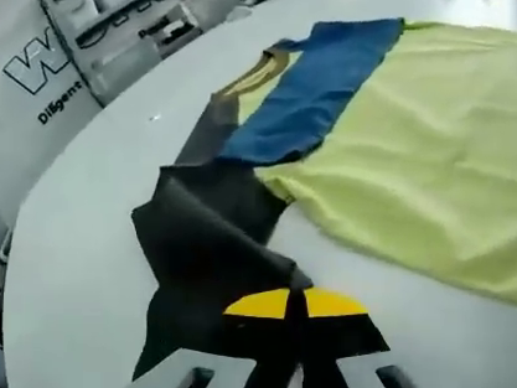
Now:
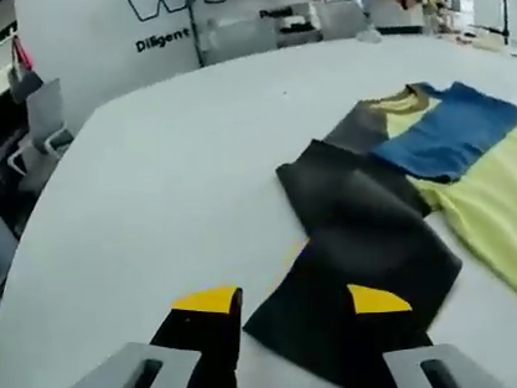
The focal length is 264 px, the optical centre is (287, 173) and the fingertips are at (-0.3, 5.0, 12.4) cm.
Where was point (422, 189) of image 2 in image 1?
[267, 180]
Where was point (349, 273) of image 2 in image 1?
[185, 333]
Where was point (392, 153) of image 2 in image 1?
[238, 145]
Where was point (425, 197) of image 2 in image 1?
[274, 190]
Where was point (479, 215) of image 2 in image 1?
[348, 186]
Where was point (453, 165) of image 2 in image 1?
[312, 128]
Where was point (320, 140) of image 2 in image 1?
[169, 165]
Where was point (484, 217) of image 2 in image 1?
[355, 187]
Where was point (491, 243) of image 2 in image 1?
[372, 221]
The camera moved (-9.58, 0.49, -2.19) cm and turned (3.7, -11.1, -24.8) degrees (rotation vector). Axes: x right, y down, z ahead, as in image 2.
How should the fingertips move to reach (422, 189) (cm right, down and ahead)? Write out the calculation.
Match in image 1: (267, 180)
Lens distortion: too large to triangulate
Depth by eye: about 20.0 cm
Right of the camera: about 11.3 cm
Down from the camera: about 1.3 cm
Offset = (right, down, depth) - fingertips = (11.3, 1.3, 20.0) - (-0.3, 5.0, 12.4) = (11.6, -3.7, 7.6) cm
Is that point where the fingertips would close? no
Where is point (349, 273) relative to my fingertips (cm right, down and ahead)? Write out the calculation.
Match in image 1: (185, 333)
Lens distortion: too large to triangulate
Depth by eye: about 14.8 cm
Right of the camera: about 3.7 cm
Down from the camera: about 6.0 cm
Offset = (right, down, depth) - fingertips = (3.7, 6.0, 14.8) - (-0.3, 5.0, 12.4) = (4.0, 1.0, 2.4) cm
Is that point where the fingertips would close? no
